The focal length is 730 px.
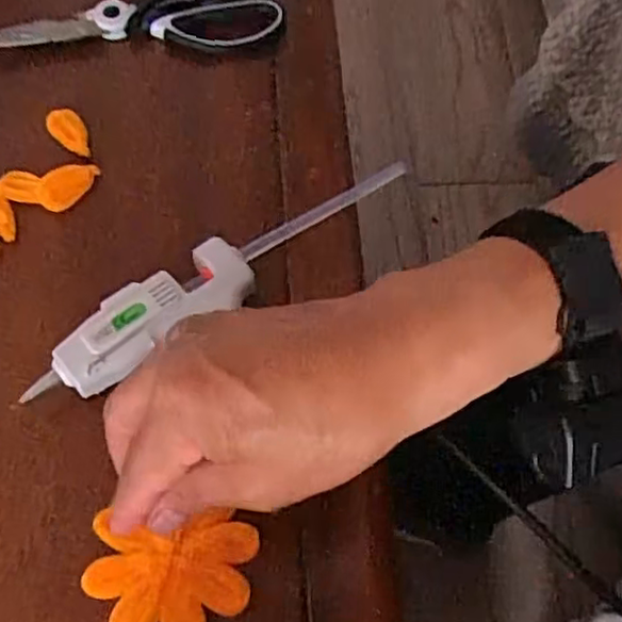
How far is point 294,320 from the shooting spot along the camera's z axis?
277 mm

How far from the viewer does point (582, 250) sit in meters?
0.276

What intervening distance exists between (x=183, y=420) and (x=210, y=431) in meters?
0.010

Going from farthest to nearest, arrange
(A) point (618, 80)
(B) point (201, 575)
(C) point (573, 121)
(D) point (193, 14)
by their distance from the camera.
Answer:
(C) point (573, 121) → (A) point (618, 80) → (D) point (193, 14) → (B) point (201, 575)

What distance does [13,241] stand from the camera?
1.365 feet

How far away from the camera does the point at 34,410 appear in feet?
1.208

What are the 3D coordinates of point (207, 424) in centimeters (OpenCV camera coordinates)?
(-3.6, 4.0, 25.1)

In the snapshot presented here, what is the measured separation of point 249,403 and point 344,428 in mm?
35

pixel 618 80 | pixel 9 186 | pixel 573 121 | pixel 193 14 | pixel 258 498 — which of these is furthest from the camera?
pixel 573 121

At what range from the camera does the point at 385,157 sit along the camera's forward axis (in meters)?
1.006

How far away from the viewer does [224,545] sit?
0.331 metres

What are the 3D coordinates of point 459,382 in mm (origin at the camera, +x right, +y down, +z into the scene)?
(54, 27, 269)

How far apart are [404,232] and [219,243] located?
58.2 centimetres

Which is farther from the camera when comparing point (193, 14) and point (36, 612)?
point (193, 14)

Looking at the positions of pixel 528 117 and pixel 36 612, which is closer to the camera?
pixel 36 612

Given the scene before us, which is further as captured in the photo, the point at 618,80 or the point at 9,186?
the point at 618,80

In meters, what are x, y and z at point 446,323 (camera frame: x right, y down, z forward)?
(0.048, 0.005, 0.264)

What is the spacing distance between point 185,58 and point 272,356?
1.009 ft

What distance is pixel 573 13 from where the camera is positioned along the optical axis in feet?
2.219

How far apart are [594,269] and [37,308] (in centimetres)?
28.7

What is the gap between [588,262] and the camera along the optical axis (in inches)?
10.82

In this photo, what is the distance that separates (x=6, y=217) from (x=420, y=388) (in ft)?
0.911

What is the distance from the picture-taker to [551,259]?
11.00 inches
